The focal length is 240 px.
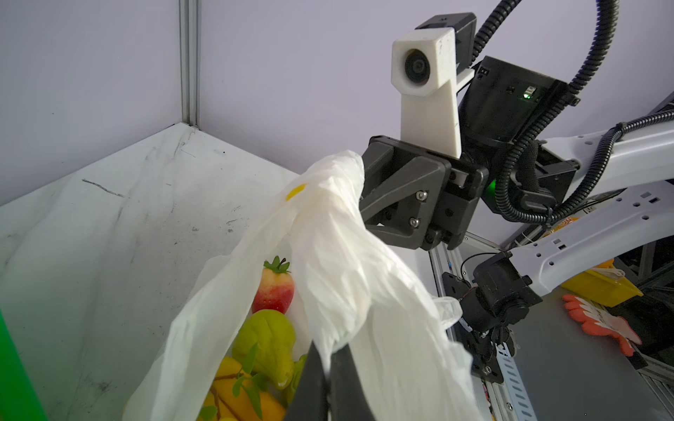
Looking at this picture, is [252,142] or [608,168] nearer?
[608,168]

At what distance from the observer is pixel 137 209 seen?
393 mm

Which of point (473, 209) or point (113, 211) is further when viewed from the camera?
point (113, 211)

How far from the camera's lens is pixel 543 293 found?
362 millimetres

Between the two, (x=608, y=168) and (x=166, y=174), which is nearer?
(x=608, y=168)

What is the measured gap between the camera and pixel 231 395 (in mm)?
228

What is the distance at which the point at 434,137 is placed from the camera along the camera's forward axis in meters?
0.183

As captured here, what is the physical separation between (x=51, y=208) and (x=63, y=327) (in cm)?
18.6

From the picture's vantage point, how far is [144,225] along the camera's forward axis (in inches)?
14.87

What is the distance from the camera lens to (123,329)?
27.6 cm

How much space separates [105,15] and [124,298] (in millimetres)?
423

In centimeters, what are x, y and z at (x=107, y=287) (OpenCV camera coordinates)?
(-28.3, 9.5, 30.0)

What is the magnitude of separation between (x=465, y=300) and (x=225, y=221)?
1.569 feet

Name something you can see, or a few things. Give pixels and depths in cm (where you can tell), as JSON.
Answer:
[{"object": "strawberry", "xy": [273, 288]}, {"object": "green pear", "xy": [266, 339], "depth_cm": 26.7}]

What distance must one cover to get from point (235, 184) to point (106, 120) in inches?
9.83

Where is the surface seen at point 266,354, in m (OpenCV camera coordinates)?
(-0.069, 0.148, 0.256)

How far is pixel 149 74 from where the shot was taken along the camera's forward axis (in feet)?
1.650

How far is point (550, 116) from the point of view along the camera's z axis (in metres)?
0.173
